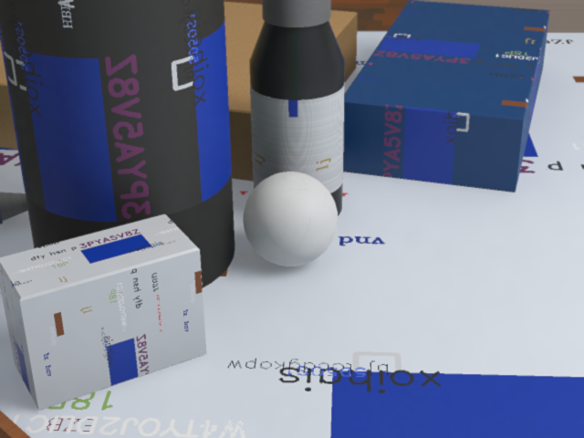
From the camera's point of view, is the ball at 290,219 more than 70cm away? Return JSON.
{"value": false}

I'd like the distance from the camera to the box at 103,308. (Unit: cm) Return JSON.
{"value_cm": 33.7}

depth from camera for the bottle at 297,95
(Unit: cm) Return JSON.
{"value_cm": 42.3}

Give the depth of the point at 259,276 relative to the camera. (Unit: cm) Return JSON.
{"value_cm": 41.8}

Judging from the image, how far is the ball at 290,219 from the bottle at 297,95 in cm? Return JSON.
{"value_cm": 5.9}

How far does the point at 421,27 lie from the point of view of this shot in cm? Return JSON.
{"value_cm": 58.9}

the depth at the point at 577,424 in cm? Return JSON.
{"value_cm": 33.2}

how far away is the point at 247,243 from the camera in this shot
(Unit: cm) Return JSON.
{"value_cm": 44.3}

